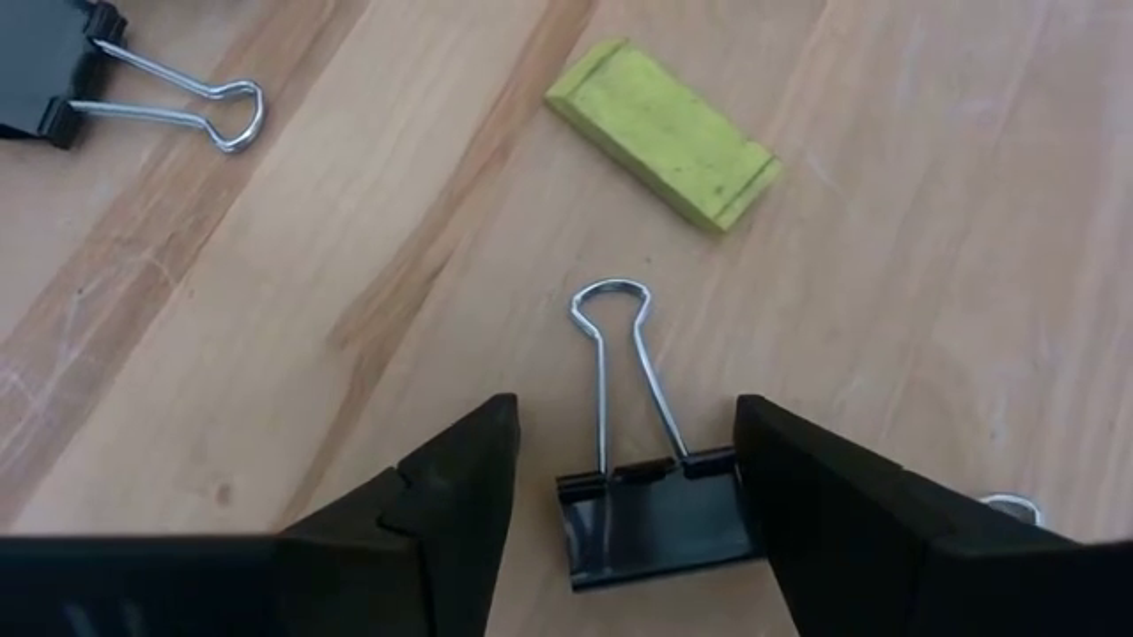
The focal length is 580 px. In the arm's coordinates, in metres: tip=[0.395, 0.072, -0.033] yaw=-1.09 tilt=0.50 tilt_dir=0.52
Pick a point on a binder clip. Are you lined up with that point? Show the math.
Binder clip: at (647, 506)
Where the gripper would land: (623, 419)
Error right in the picture ≈ 0.003 m
Error up in the picture ≈ -0.015 m
Picture right, in the arm's axes = (cos(yaw), sin(yaw)) = (cos(-1.09), sin(-1.09)) = (0.462, -0.887)
Picture up, in the arm's axes = (-sin(yaw), cos(yaw)) = (0.887, 0.462)
Move = error right · picture right + error up · picture up = 0.003 · (0.462, -0.887) + (-0.015) · (0.887, 0.462) = (-0.012, -0.010) m
Target = tip + move = (0.395, 0.072) + (-0.012, -0.010) = (0.383, 0.062) m
Distance to move = √((-0.012)² + (-0.010)²) = 0.016 m
Lined up (within 0.02 m)? 0.016 < 0.02, so yes
